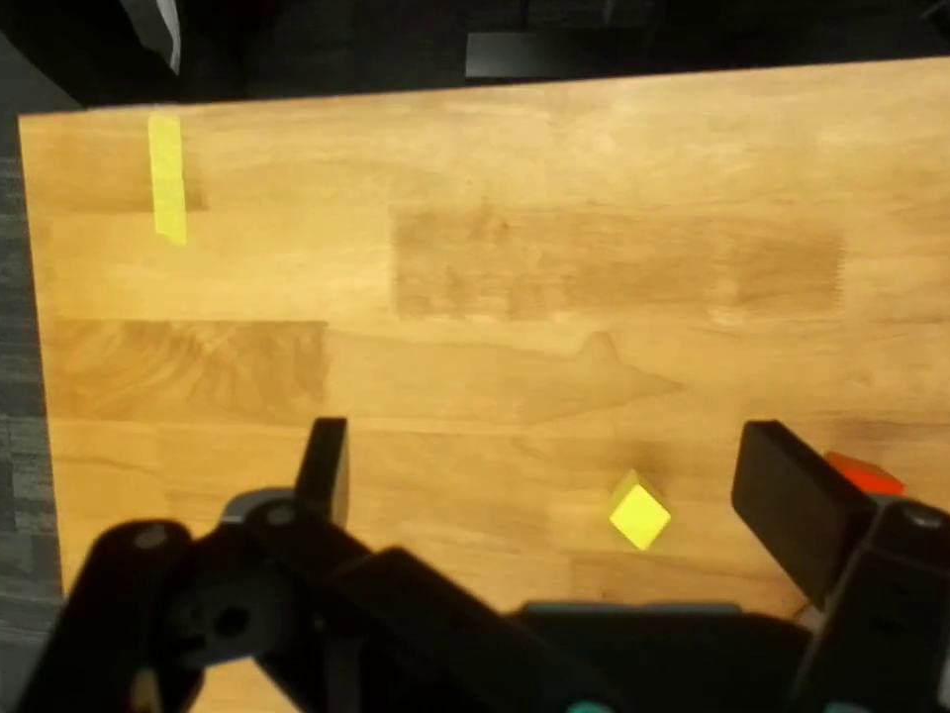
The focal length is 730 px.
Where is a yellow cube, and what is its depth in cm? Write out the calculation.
Pixel: (641, 516)
Edges: (619, 531), (654, 492)
Apparent span = √((654 - 619)² + (531 - 492)²) = 52 px
True span ≈ 3.2 cm
Distance = focal length · true span / apparent span = 730 · 3.2 / 52 = 44.9 cm
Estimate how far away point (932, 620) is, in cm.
8.5
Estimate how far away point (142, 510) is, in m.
0.555
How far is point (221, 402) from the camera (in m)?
0.526
